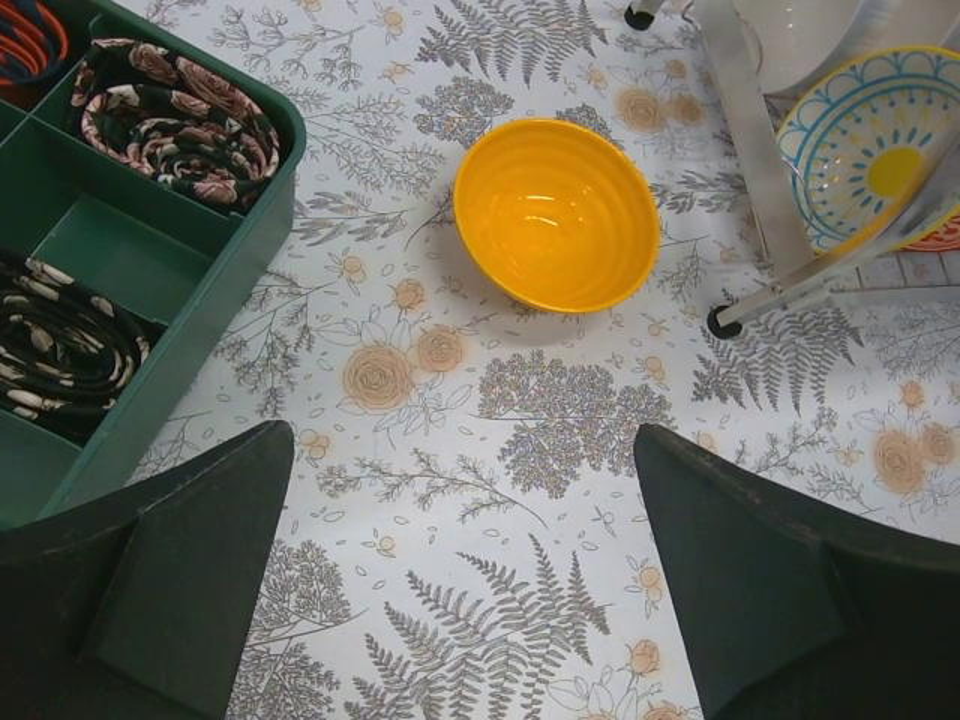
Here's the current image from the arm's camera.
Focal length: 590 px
| the yellow bowl at pixel <555, 209> breadth | 0.125 metres. |
| the yellow bowl at pixel <555, 209> depth | 0.381 metres. |
| straight-line distance the green compartment tray at pixel <182, 263> to the blue-patterned bowl at pixel <875, 120> | 0.438 metres. |
| the blue-patterned bowl at pixel <875, 120> depth value | 0.375 metres. |
| depth to the green compartment tray at pixel <182, 263> | 0.329 metres. |
